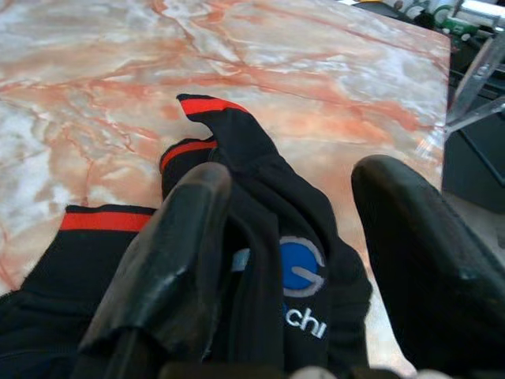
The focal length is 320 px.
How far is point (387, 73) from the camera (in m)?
0.440
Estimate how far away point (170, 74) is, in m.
0.354
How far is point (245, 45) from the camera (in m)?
0.432
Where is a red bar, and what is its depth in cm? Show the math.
Pixel: (192, 106)
Opposite edges: (182, 107), (237, 105)
Size in pixels = sqrt((237 - 182)^2 + (107 - 105)^2) = 55 px
Physical size ≈ 4.4 cm
Distance = focal length * physical size / size in pixels = 320 * 4.4 / 55 = 25.6 cm
